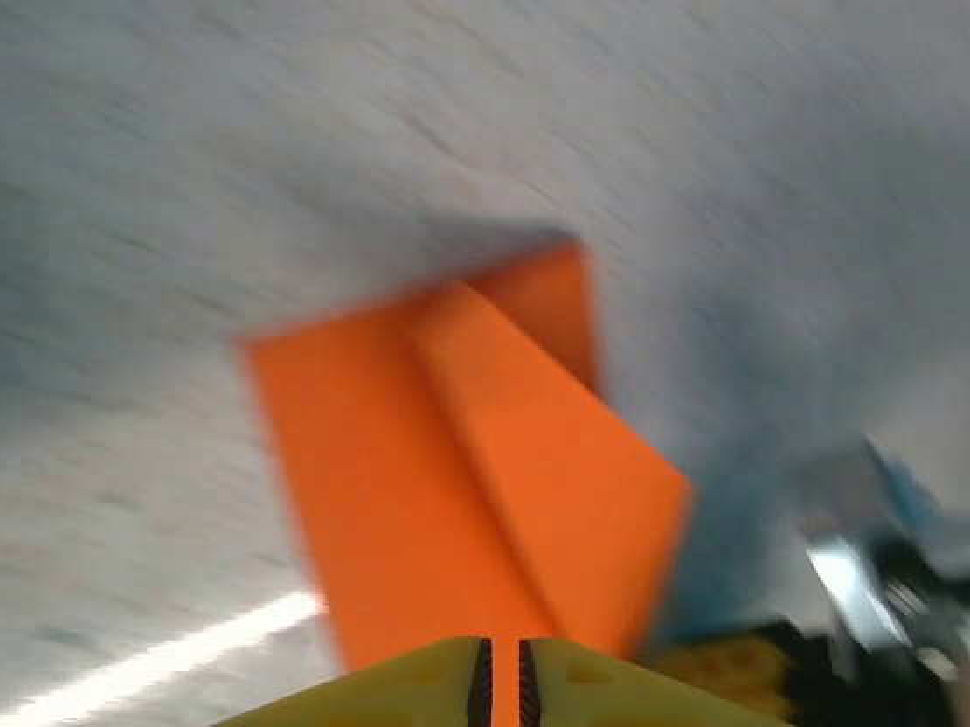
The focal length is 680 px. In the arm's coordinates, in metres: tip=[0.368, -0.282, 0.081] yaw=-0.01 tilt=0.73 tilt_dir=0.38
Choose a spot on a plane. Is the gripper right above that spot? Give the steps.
Plane: pixel (464, 474)
Spot straight below the gripper: (298, 521)
Offset right in the picture ≈ 0.043 m
Offset up in the picture ≈ 0.003 m
Picture right, in the arm's axes = (cos(yaw), sin(yaw)) = (cos(-0.01), sin(-0.01)) = (1.000, -0.010)
Picture up, in the arm's axes = (-sin(yaw), cos(yaw)) = (0.010, 1.000)
Move = offset right × picture right + offset up × picture up = 0.043 × (1.000, -0.010) + 0.003 × (0.010, 1.000) = (0.043, 0.003) m
Target = tip + move = (0.368, -0.282) + (0.043, 0.003) = (0.411, -0.279) m
Distance to move = √(0.043² + 0.003²) = 0.043 m
Lined up (within 0.02 m)? 0.043 ≥ 0.02, so no
